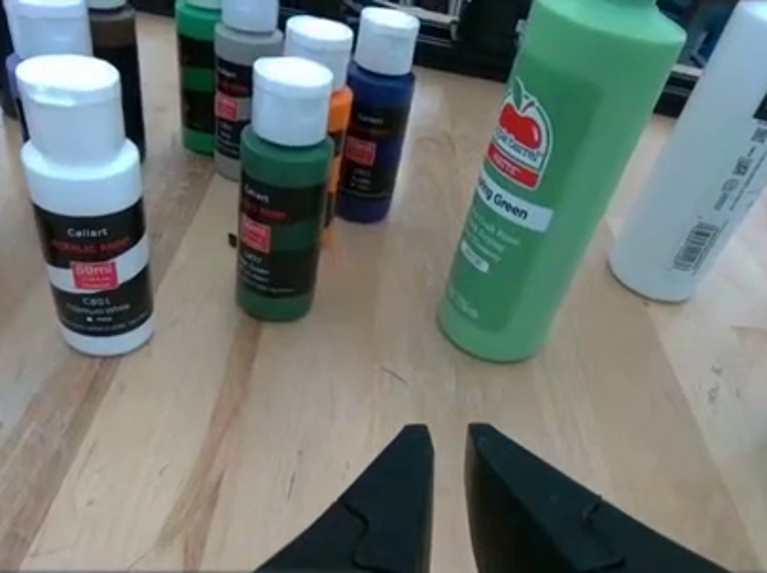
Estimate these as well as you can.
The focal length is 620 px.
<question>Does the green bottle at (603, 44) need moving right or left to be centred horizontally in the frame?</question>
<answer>left</answer>
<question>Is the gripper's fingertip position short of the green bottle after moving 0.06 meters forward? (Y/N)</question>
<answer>Y</answer>
